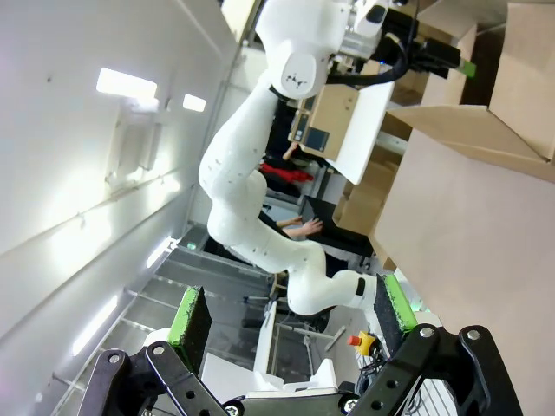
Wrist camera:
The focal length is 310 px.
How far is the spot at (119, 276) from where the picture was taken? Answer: 3.47 m
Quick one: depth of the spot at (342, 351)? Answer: 2.84 m
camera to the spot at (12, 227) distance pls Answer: 1.61 m
